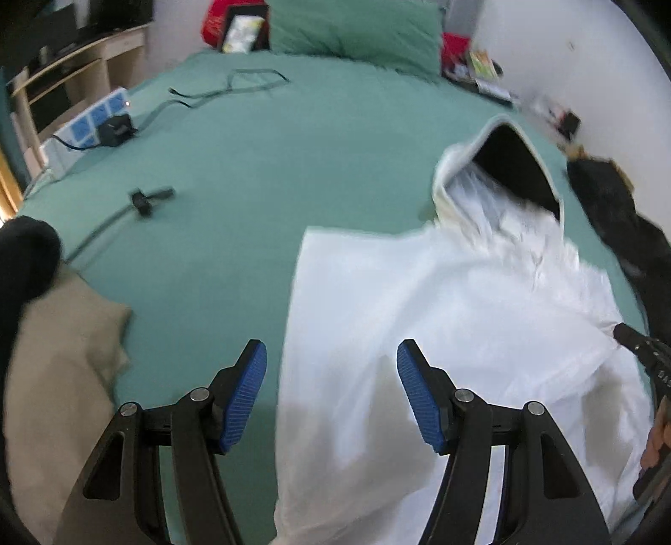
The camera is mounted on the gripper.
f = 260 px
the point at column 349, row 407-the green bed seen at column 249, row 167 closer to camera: point at column 349, row 407
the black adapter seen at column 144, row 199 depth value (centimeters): 18
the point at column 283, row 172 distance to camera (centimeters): 25
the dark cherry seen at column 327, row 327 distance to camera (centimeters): not found
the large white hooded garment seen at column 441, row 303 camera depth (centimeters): 17
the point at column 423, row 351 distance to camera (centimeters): 15
